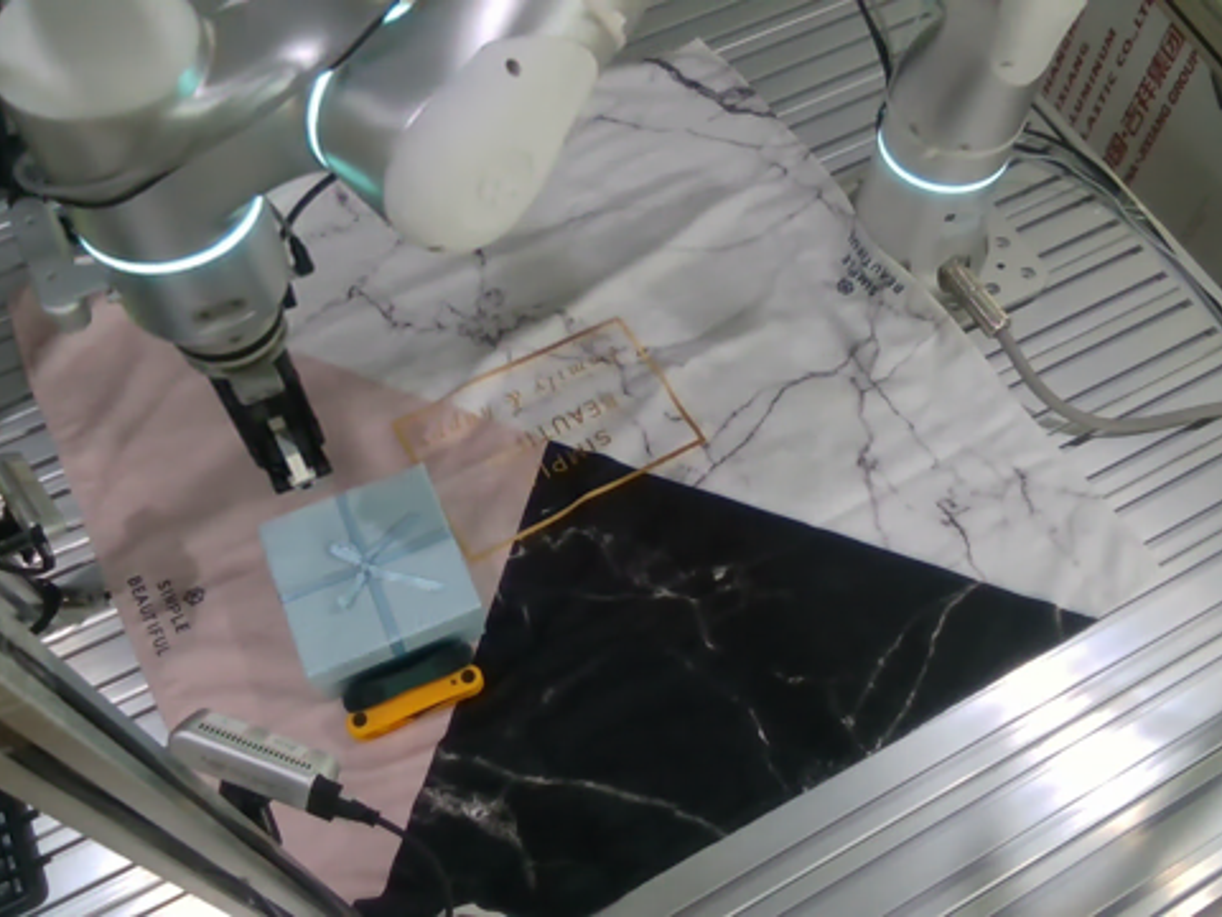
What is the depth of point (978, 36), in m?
0.932
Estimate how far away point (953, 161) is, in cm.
105.0
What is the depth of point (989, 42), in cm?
92.9
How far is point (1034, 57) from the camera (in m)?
0.947
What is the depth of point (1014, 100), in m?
0.993
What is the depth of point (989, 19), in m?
0.908
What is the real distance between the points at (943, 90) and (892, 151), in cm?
10.0
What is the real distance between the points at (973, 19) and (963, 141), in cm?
12.8
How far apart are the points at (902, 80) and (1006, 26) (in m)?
0.141
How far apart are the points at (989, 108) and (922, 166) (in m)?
0.090
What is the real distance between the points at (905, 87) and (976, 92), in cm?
7.3
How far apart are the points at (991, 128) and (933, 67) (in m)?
0.077
